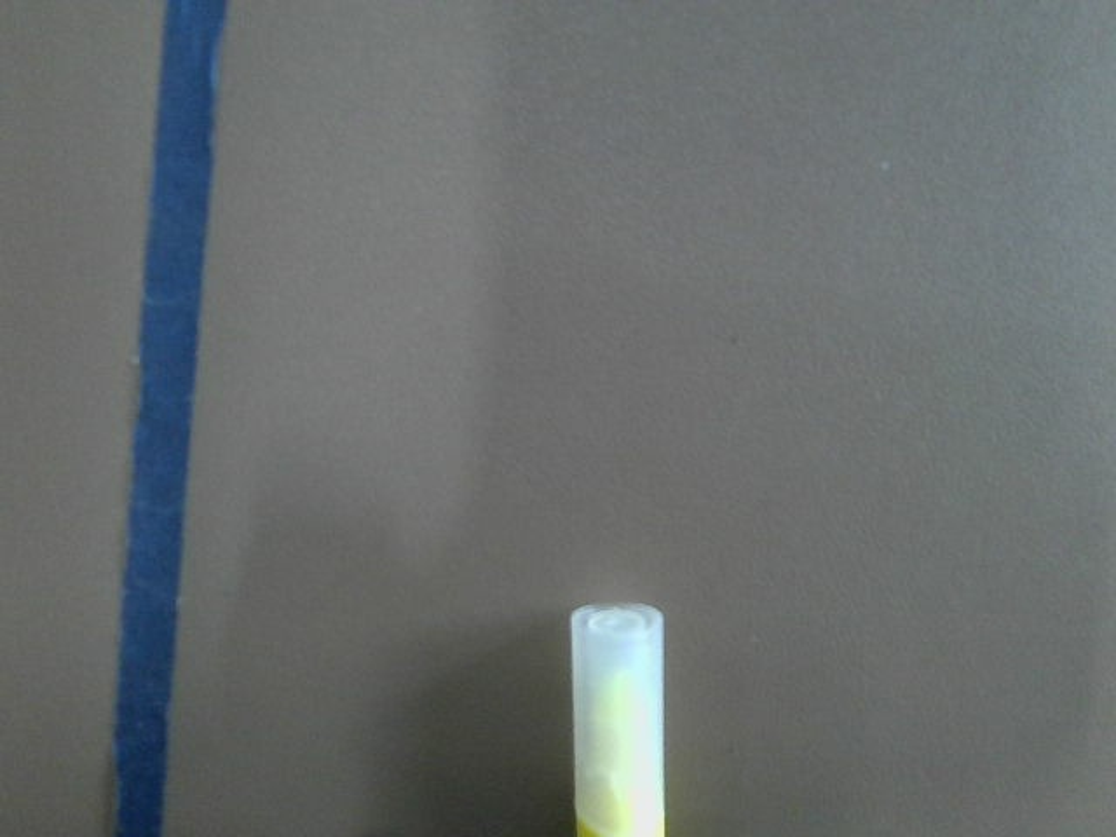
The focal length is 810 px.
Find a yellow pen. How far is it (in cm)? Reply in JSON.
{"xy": [614, 637], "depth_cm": 13.9}
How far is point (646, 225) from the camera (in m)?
0.14
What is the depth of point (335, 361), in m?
0.14
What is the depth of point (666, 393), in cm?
14.2
